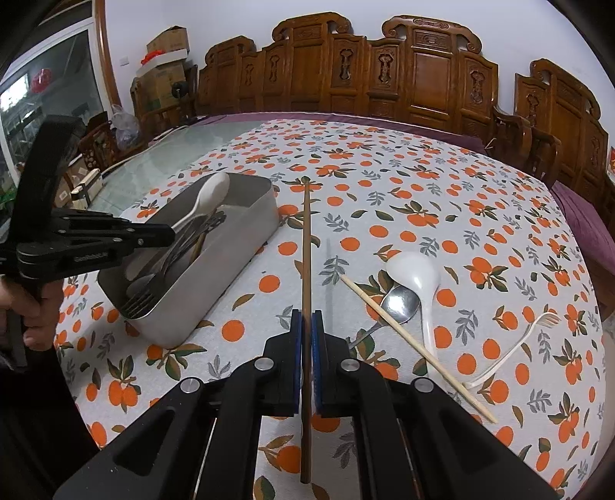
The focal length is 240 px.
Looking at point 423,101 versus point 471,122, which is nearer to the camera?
point 471,122

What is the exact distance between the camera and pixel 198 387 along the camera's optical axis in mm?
63

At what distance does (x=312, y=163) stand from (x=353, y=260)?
24.0 centimetres

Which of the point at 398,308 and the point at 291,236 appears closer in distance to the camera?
the point at 398,308

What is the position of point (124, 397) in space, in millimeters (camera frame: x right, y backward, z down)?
(-167, -141, 127)

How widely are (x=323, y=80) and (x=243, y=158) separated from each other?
1025mm

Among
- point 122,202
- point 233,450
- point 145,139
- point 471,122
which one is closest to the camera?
point 233,450

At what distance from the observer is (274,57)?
3.570 ft

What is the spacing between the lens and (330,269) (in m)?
0.227

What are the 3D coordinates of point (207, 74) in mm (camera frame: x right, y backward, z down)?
(-797, -1352, -1502)

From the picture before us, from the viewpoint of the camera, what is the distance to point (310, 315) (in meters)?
0.121

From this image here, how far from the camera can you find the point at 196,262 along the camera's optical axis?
0.176 m

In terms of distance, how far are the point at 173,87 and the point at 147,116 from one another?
0.305 m

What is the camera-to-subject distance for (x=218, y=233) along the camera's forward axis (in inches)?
10.96

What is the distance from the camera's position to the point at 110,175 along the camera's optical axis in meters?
0.619

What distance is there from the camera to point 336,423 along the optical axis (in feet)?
0.437

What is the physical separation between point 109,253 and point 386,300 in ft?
0.705

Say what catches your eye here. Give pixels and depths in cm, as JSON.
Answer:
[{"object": "light chopstick", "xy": [415, 346], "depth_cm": 16.4}, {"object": "tray", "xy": [231, 269], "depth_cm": 21.9}, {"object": "white ladle spoon", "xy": [419, 273], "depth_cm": 18.3}, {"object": "metal spoon", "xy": [400, 304], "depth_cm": 17.8}, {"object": "dark brown chopstick", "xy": [306, 246], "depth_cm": 15.3}, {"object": "orange-print tablecloth", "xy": [423, 185], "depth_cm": 32.8}]
